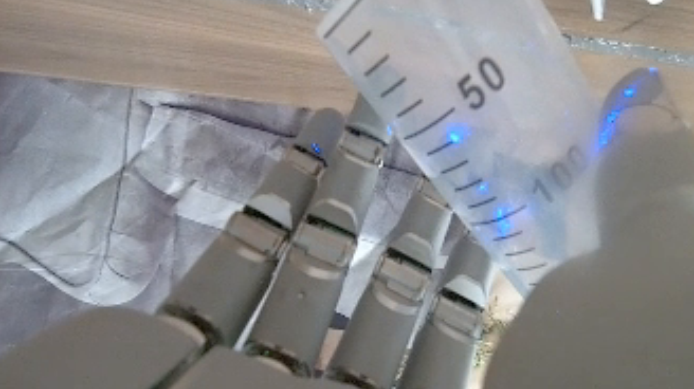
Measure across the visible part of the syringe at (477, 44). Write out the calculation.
True size ≈ 4.0 cm
Edge pixels: (374, 105), (542, 6)
Apparent size = √((542 − 374)² + (105 − 6)²) = 195 px
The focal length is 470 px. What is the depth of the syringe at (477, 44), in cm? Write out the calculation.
Distance = focal length × true size / apparent size = 470 × 4.0 / 195 = 9.6 cm
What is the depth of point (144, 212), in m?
0.526
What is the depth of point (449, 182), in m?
0.115
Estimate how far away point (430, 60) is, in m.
0.102
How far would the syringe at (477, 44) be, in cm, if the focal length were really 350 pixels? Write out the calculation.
Distance = focal length × true size / apparent size = 350 × 4.0 / 195 = 7.2 cm
